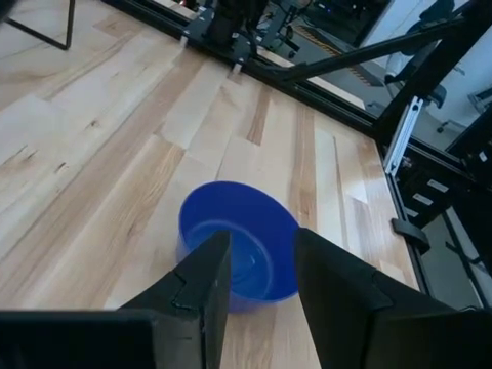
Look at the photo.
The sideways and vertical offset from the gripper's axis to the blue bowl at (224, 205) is 2.1 cm to the left and 7.6 cm down.
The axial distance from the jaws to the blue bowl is 21.3 cm.
